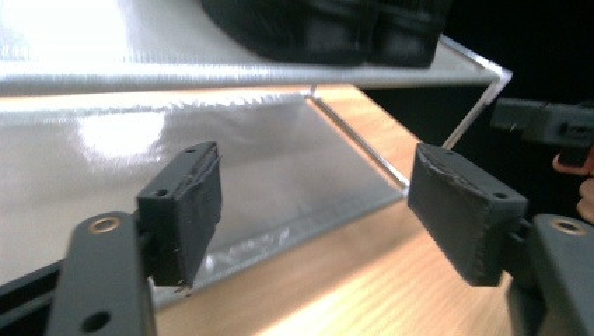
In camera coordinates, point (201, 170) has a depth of eight centimetres.
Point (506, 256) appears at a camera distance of seven centimetres.
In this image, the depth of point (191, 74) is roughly twelve centimetres.
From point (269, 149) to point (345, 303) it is twenty-two centimetres.
